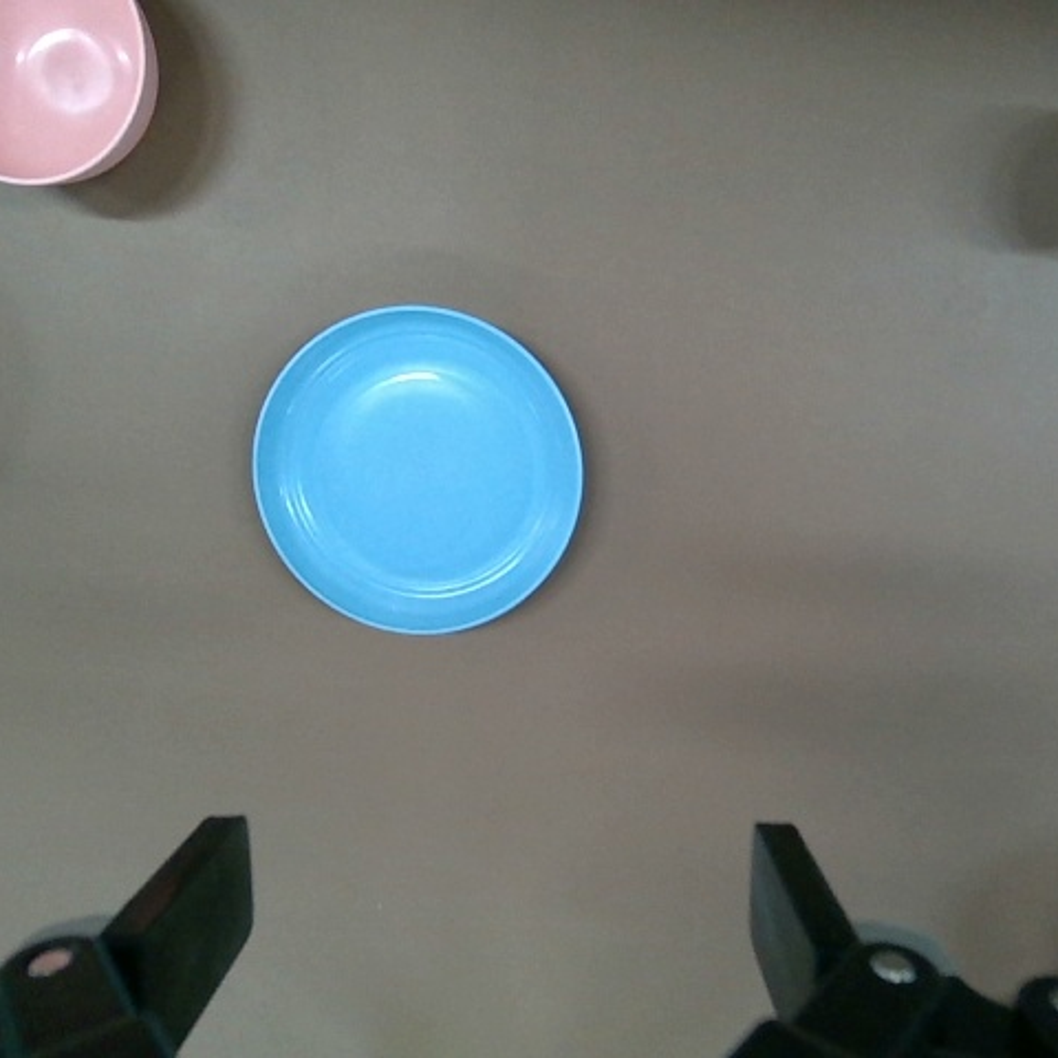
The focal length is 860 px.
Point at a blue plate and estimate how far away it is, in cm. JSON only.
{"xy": [419, 468], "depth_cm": 53.2}
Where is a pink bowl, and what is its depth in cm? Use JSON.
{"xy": [34, 89], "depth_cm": 48.3}
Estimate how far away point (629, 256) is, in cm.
50.9
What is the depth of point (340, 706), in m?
0.570
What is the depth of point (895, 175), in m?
0.497
